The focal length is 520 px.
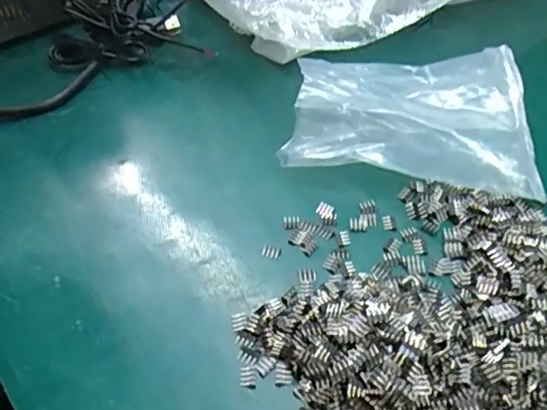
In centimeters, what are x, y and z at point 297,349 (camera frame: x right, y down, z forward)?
(1.1, 6.9, 24.6)

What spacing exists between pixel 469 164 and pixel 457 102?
43 mm

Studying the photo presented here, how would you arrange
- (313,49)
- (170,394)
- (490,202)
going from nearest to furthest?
1. (170,394)
2. (490,202)
3. (313,49)

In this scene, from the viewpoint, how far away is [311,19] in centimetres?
39.8

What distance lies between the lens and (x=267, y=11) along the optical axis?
402 millimetres

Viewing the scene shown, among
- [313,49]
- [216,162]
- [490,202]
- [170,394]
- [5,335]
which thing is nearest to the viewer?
[170,394]

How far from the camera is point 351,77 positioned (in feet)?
1.210

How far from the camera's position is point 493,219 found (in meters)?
0.293

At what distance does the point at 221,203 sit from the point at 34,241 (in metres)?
0.114

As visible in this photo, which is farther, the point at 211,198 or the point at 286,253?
the point at 211,198

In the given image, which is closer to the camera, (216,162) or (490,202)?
(490,202)

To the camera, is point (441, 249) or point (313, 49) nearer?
point (441, 249)

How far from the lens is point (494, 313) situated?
0.252 meters

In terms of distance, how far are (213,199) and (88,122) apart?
0.124 metres

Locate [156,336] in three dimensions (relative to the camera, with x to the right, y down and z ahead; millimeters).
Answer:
(-60, 67, 266)

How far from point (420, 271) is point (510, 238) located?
50 mm

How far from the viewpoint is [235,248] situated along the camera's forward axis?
302 mm

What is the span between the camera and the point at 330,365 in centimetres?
23.6

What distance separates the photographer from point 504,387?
0.744ft

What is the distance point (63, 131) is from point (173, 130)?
8.0 cm

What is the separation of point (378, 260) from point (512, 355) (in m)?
0.083

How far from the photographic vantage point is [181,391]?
247 millimetres

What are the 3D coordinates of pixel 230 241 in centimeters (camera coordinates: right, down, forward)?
(-2.5, 2.1, 30.7)
